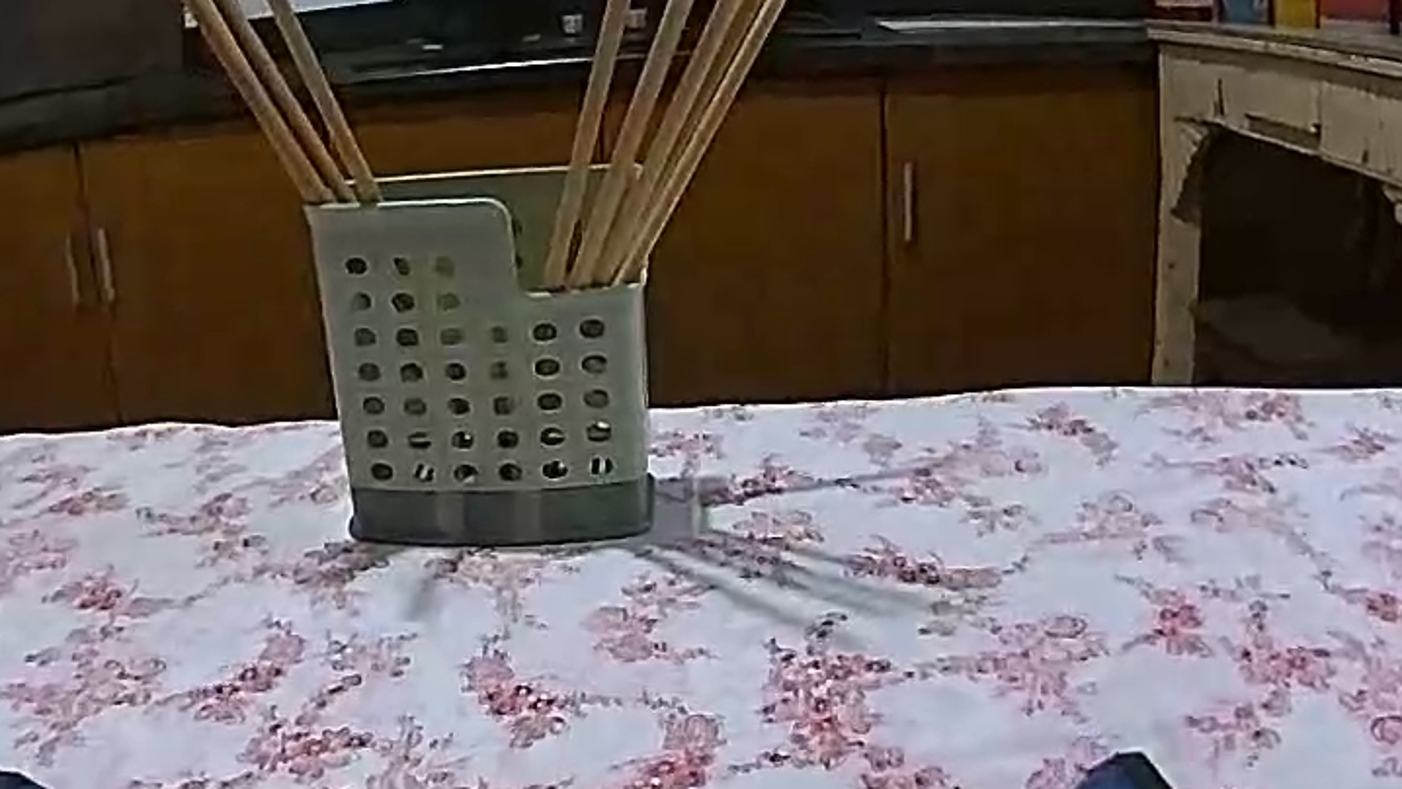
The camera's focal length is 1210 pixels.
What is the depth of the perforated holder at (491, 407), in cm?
49.0
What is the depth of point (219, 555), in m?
0.501
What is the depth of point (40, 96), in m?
2.045
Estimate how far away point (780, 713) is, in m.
0.368
